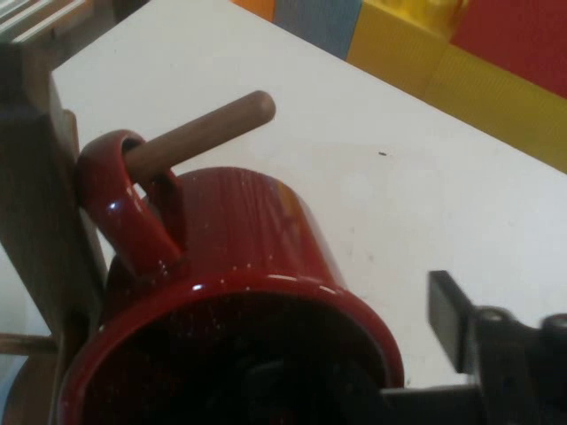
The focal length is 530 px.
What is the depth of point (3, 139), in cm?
12.1
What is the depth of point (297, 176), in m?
0.524
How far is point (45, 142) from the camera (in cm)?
12.6
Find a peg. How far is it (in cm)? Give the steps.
Location: (199, 135)
Edges: (128, 171), (272, 99)
Size in the image = √((272 - 128)² + (171 - 99)²) = 161 px
Physical size ≈ 4.5 cm
Distance = focal length × physical size / size in the image = 530 × 4.5 / 161 = 14.8 cm
